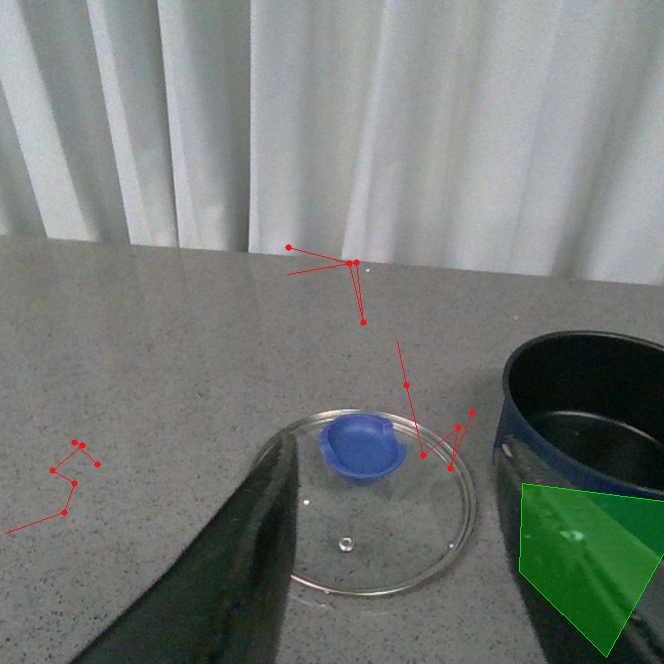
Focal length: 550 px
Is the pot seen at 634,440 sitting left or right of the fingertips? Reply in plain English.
It's right for the pot seen at 634,440.

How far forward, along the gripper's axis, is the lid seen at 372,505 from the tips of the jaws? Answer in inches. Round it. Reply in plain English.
Roughly 8 inches ahead of the tips.

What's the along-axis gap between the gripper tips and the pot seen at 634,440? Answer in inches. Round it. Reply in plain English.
Still 11 inches.

